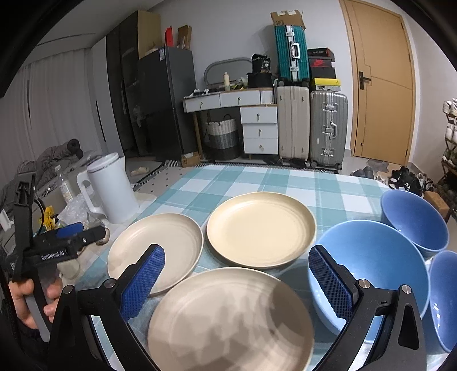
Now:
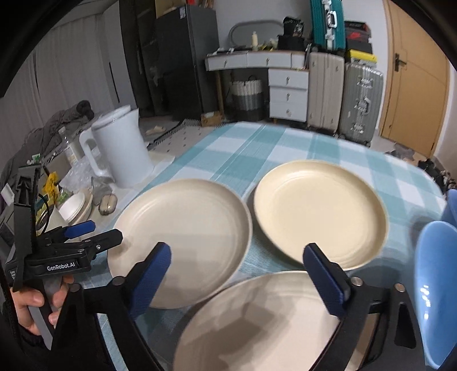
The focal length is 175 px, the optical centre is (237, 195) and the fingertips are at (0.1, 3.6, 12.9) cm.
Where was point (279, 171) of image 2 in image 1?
[229, 203]
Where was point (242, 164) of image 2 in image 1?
[205, 200]
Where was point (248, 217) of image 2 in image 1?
[203, 240]
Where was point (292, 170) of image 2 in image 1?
[241, 201]
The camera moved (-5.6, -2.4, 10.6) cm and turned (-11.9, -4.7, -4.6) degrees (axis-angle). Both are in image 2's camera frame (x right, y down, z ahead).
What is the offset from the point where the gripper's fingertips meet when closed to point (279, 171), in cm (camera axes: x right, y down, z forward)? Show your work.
In image 1: (229, 203)
Lens distortion: small
With the camera's turn undone = (229, 203) rotated by (11.9, 4.7, 4.6) degrees = (244, 166)
Disparity in x = 244 − 279 = -35 px
Pixels from centre = 244 − 237 = 7 px
Depth = (focal length × move right − pixels from centre × move ahead) / disparity = (175 × (-5.6) − 7 × 10.6) / (-35) = (-980 − 74.2) / (-35) = -1054.2 / (-35) = 30.1 cm
Right of the camera ≈ 7.5 cm
Down from the camera ≈ -4.3 cm
Offset = (right, down, depth) − fingertips = (7.5, -4.3, 30.1) − (0.1, 3.6, 12.9) = (7.4, -7.9, 17.2) cm
If I closed now, would that point be between the fingertips? no
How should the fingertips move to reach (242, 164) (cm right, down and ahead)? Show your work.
In image 1: (205, 200)
Lens distortion: small
With the camera's turn undone = (205, 200) rotated by (11.9, 4.7, 4.6) degrees = (220, 161)
Disparity in x = 220 − 242 = -22 px
Pixels from centre = 220 − 237 = -17 px
Depth = (focal length × move right − pixels from centre × move ahead) / disparity = (175 × (-5.6) − (-17) × 10.6) / (-22) = (-980 − (-180.2)) / (-22) = -799.8 / (-22) = 36.4 cm
Right of the camera ≈ 1.1 cm
Down from the camera ≈ -6.6 cm
Offset = (right, down, depth) − fingertips = (1.1, -6.6, 36.4) − (0.1, 3.6, 12.9) = (1.0, -10.2, 23.5) cm
If I closed now, would that point be between the fingertips? no
